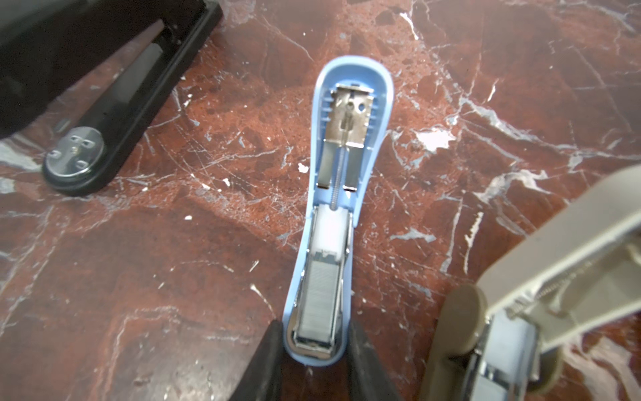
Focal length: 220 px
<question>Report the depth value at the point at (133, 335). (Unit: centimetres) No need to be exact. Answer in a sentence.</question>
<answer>The depth of the point at (133, 335) is 10 centimeters.</answer>
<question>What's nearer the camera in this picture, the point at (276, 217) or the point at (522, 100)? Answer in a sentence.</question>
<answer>In the comparison between the point at (276, 217) and the point at (522, 100), the closer to the camera is the point at (276, 217).</answer>
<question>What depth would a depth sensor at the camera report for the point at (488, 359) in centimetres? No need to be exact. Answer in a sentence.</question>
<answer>The camera sees the point at (488, 359) at a depth of 8 centimeters.</answer>
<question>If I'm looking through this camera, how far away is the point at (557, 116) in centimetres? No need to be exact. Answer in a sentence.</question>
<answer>The depth of the point at (557, 116) is 14 centimeters.</answer>
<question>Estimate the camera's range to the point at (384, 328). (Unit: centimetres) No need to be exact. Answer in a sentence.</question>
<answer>From the lens, the point at (384, 328) is about 10 centimeters away.</answer>
